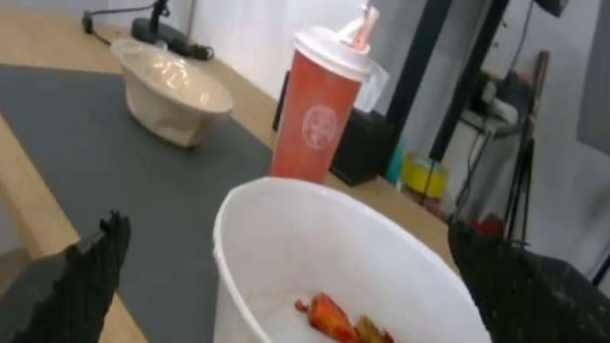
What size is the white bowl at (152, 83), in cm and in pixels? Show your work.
Actual span ≈ 16.3 cm
Opposite edges: (116, 58), (208, 123)
Span in pixels = √((208 - 116)² + (123 - 58)²) = 113 px
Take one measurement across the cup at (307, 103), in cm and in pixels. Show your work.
Actual span ≈ 7.3 cm
Opposite edges: (284, 99), (350, 111)
Span in pixels = √((350 - 284)² + (111 - 99)²) = 67 px
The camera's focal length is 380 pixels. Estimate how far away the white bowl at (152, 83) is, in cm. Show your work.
Distance = focal length · actual span / span in pixels = 380 · 16.3 / 113 = 54.8 cm
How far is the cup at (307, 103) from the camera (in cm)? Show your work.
Distance = focal length · actual span / span in pixels = 380 · 7.3 / 67 = 41.4 cm
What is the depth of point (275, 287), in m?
0.39
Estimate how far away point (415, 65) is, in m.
0.88
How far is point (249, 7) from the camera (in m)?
1.01
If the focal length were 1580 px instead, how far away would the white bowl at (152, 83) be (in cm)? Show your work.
Distance = focal length · actual span / span in pixels = 1580 · 16.3 / 113 = 227.9 cm
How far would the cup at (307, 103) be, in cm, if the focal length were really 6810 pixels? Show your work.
Distance = focal length · actual span / span in pixels = 6810 · 7.3 / 67 = 742.0 cm
